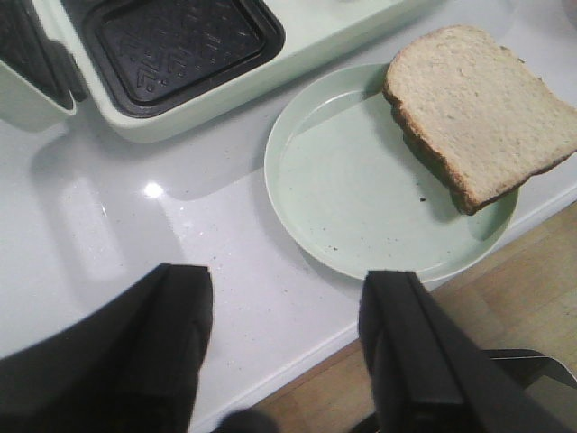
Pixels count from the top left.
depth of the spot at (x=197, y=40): 342 mm
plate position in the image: (x=361, y=179)
